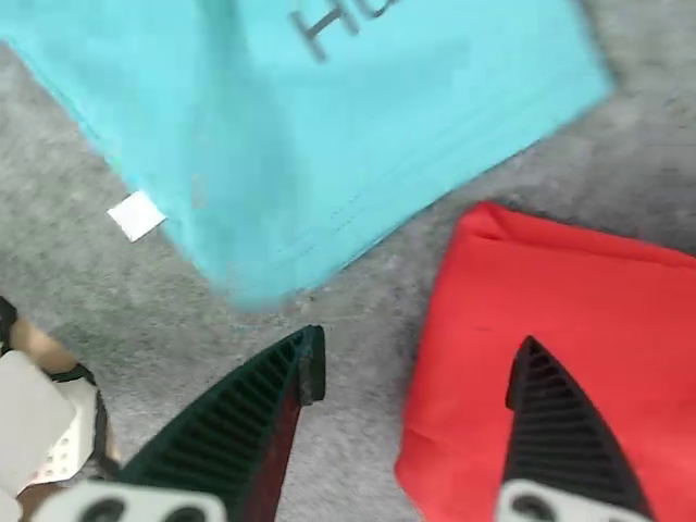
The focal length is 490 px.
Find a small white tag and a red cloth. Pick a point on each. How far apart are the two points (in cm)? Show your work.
Small white tag: at (136, 214), depth: about 20.3 cm
Red cloth: at (607, 301), depth: about 18.2 cm
Difference across the image: about 18.7 cm
Depth difference = 20.3 - 18.2 = 2.1 cm
Straight-line distance = sqrt(difference across the image^2 + depth difference^2) = sqrt(18.7^2 + 2.1^2) = 18.8 cm
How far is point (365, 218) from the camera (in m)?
0.201
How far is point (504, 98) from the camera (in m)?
0.177
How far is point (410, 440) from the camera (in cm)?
22.5
